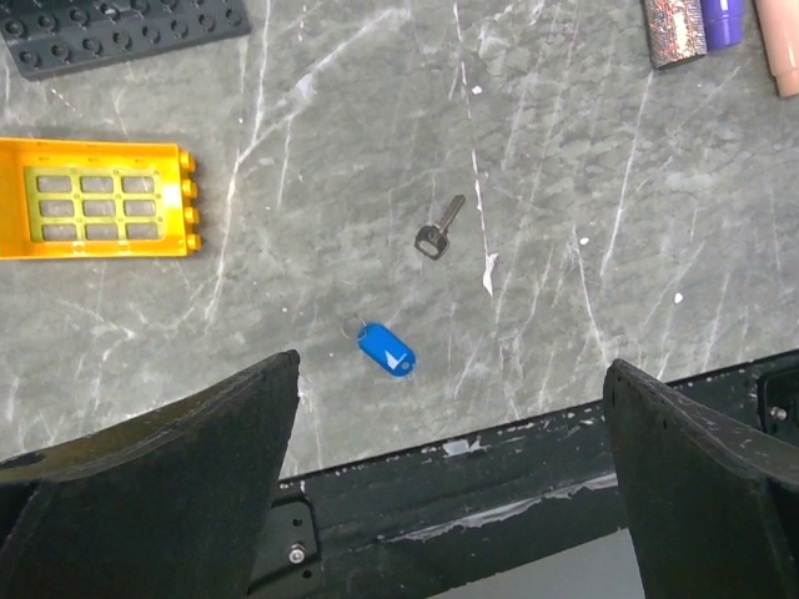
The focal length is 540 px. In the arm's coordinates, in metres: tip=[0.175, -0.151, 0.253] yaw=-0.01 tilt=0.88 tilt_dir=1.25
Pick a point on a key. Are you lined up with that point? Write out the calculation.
Key: at (431, 240)
Going straight down, the gripper lands at: (341, 306)
Gap right in the image ≈ 0.065 m
Gap up in the image ≈ 0.048 m
Image right, in the arm's axes = (cos(yaw), sin(yaw)) = (cos(-0.01), sin(-0.01)) = (1.000, -0.010)
Image up, in the arm's axes = (-sin(yaw), cos(yaw)) = (0.010, 1.000)
Move = gap right × image right + gap up × image up = 0.065 × (1.000, -0.010) + 0.048 × (0.010, 1.000) = (0.065, 0.047) m
New position = tip + move = (0.175, -0.151) + (0.065, 0.047) = (0.240, -0.104) m
Distance to move = √(0.065² + 0.047²) = 0.080 m
Lined up (within 0.02 m)? 0.080 ≥ 0.02, so no
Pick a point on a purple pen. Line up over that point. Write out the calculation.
Purple pen: at (717, 40)
Going straight down, the gripper lands at: (341, 306)
Gap right in the image ≈ 0.299 m
Gap up in the image ≈ 0.217 m
Image right, in the arm's axes = (cos(yaw), sin(yaw)) = (cos(-0.01), sin(-0.01)) = (1.000, -0.010)
Image up, in the arm's axes = (-sin(yaw), cos(yaw)) = (0.010, 1.000)
Move = gap right × image right + gap up × image up = 0.299 × (1.000, -0.010) + 0.217 × (0.010, 1.000) = (0.301, 0.214) m
New position = tip + move = (0.175, -0.151) + (0.301, 0.214) = (0.476, 0.063) m
Distance to move = √(0.301² + 0.214²) = 0.369 m
Lined up before the move (within 0.02 m)? 0.369 ≥ 0.02, so no
